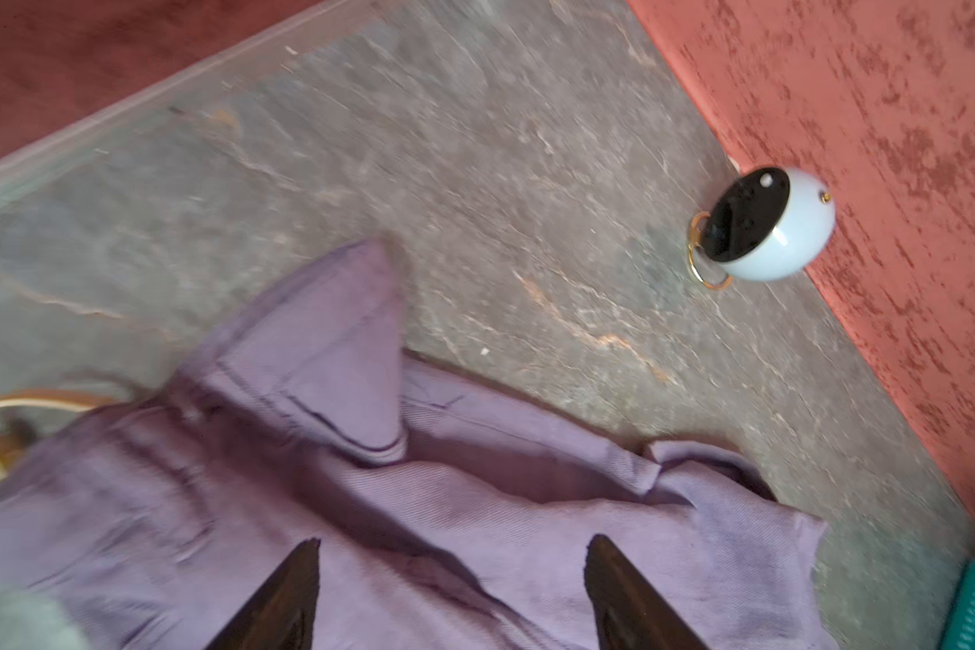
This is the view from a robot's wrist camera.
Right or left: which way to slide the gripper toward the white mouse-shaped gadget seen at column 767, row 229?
For alignment with the white mouse-shaped gadget seen at column 767, row 229, the direction of travel is right.
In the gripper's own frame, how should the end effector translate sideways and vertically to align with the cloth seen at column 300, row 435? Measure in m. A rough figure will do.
To line the gripper up with the cloth seen at column 300, row 435 in its own frame, it should move 0.09 m to the left and 0.06 m down.
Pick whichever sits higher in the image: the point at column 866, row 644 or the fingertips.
The fingertips are higher in the image.
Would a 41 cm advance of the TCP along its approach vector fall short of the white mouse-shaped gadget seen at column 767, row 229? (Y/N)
N
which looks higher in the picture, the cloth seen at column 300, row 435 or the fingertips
In the picture, the cloth seen at column 300, row 435 appears higher than the fingertips.
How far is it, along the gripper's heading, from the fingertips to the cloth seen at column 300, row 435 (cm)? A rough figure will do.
The gripper's remaining advance to be level with the cloth seen at column 300, row 435 is 12 cm.
